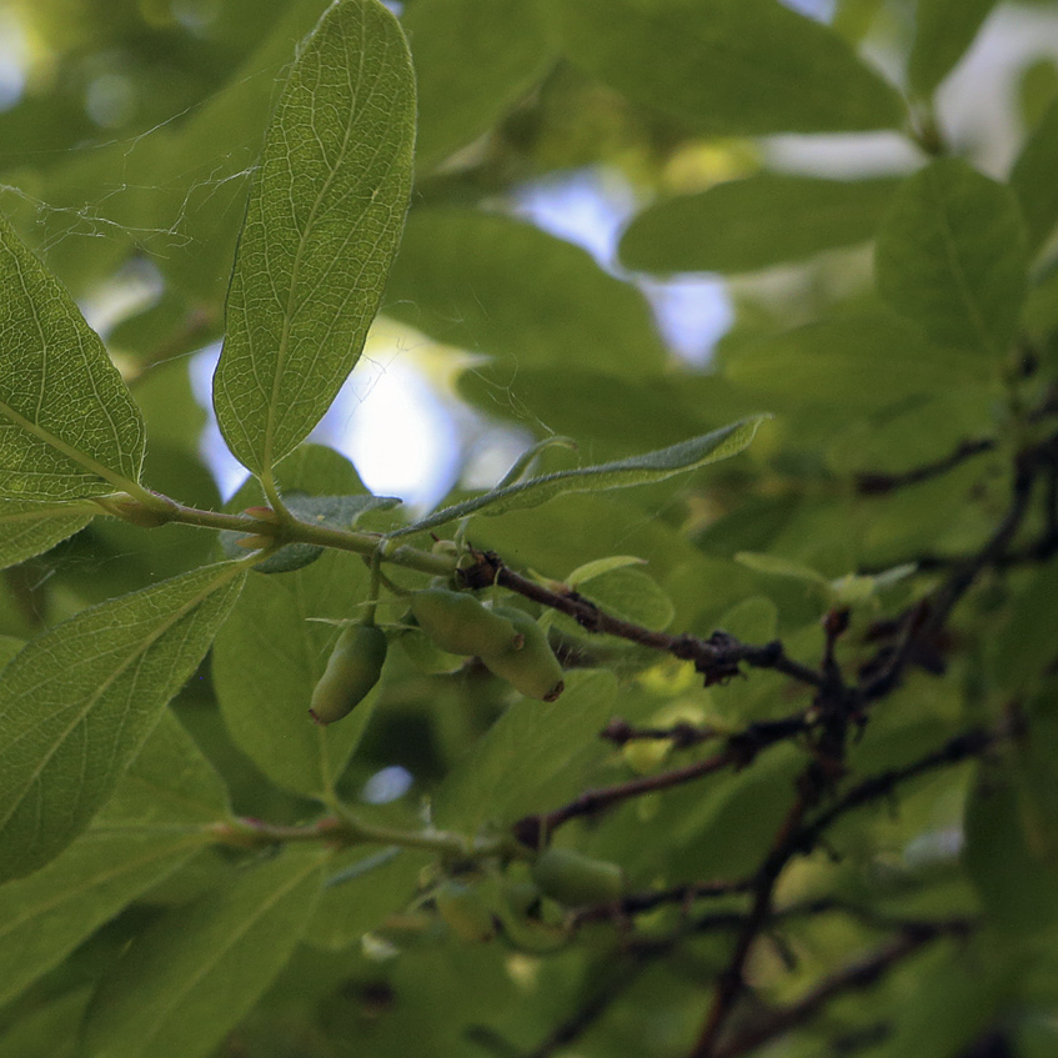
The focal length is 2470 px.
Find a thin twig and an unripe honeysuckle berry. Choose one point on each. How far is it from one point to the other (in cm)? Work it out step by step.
Thin twig: at (600, 621), depth: about 22.9 cm
Unripe honeysuckle berry: at (464, 623), depth: about 22.0 cm
Offset in the image plane: about 1.3 cm
Depth offset = 22.9 - 22.0 = 0.9 cm
Total distance = sqrt(offset in the image plane^2 + depth offset^2) = sqrt(1.3^2 + 0.9^2) = 1.6 cm
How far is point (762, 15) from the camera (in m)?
0.330
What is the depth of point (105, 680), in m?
0.227
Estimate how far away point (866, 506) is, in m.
0.342
